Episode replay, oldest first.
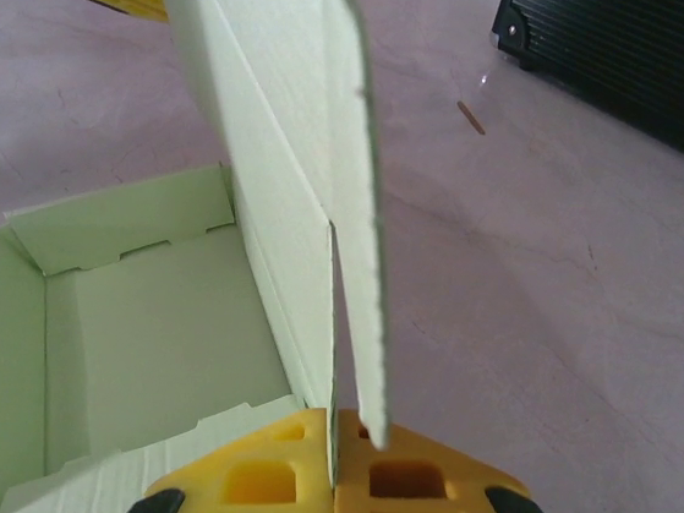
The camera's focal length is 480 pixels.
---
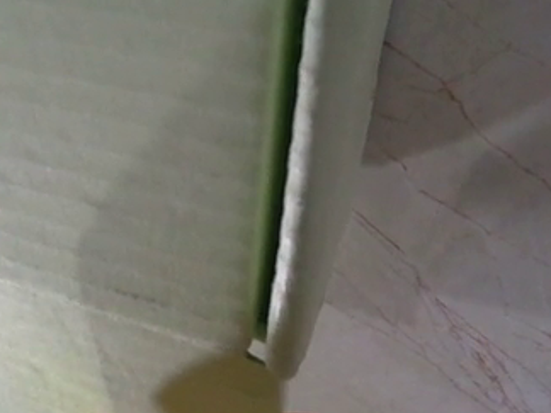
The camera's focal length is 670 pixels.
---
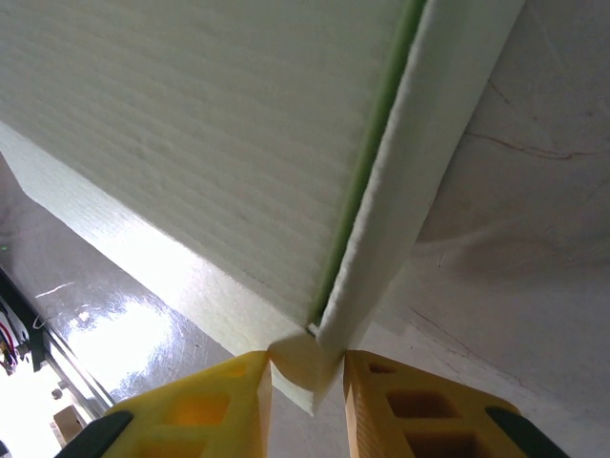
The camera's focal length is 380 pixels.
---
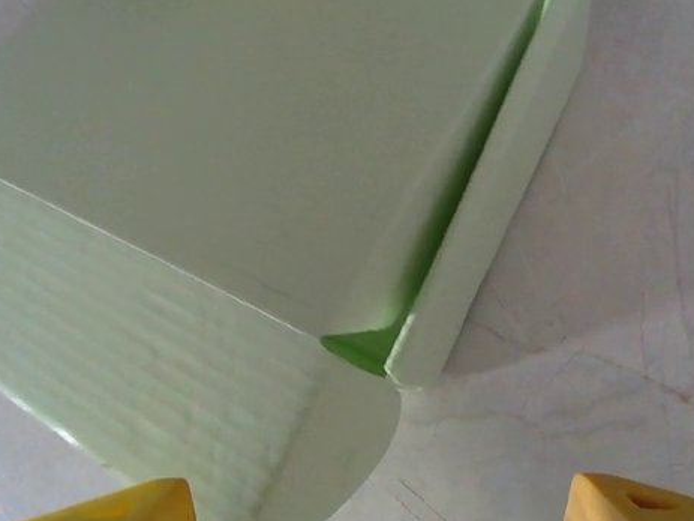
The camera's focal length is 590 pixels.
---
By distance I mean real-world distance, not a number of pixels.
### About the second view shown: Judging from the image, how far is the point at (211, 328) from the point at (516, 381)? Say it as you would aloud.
Six centimetres

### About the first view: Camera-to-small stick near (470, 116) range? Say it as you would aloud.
Thirty-five centimetres

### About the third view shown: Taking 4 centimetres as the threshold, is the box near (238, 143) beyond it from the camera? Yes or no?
Yes

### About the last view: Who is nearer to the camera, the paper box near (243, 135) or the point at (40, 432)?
The paper box near (243, 135)

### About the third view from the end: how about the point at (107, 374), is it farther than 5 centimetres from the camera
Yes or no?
Yes

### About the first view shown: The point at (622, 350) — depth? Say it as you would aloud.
Twenty-three centimetres

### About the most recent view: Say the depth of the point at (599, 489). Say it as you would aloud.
Eight centimetres

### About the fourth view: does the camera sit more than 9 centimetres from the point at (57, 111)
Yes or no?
Yes

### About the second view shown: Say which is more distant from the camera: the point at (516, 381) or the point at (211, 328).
The point at (516, 381)

